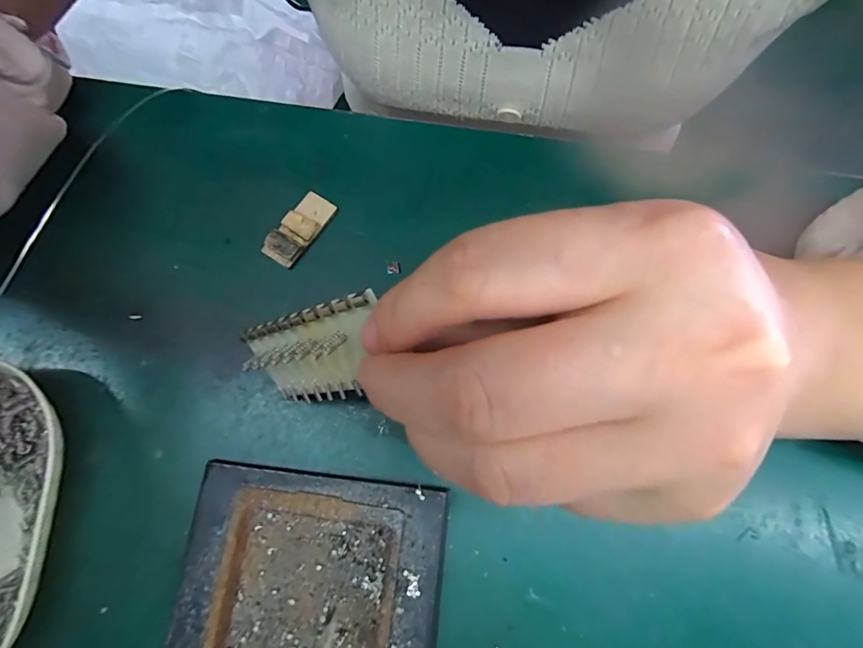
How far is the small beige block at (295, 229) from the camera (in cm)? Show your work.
Edges: (323, 198), (272, 259)
Actual size ≈ 4.0 cm
Size in pixels = √((323 − 272)² + (259 − 198)²) = 80 px
Focal length ≈ 420 px
Depth = focal length × actual size ÷ size in pixels = 420 × 4.0 ÷ 80 = 21.0 cm
